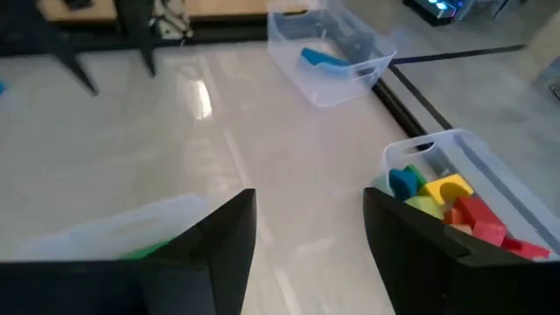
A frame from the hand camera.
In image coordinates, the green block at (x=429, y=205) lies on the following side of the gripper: right.
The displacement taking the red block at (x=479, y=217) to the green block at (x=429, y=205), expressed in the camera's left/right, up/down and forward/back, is 54 mm to the left, 13 mm up and 1 mm forward.
